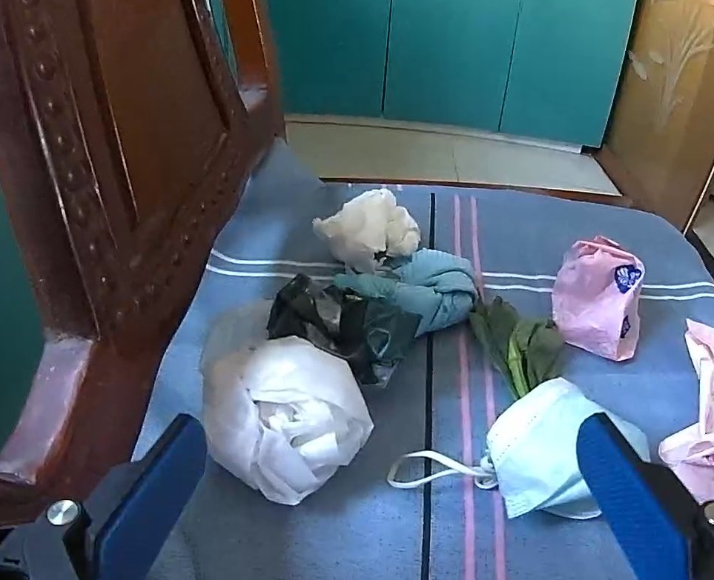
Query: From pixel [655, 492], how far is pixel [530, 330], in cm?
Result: 18.0cm
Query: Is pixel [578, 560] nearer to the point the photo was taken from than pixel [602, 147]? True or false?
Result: true
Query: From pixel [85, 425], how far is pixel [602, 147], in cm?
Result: 183.1cm
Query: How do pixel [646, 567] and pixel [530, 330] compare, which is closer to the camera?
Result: pixel [646, 567]
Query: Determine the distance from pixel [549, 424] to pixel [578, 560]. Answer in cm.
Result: 7.5cm
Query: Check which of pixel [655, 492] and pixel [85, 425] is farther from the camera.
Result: pixel [85, 425]
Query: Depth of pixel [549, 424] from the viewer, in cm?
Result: 17.6cm
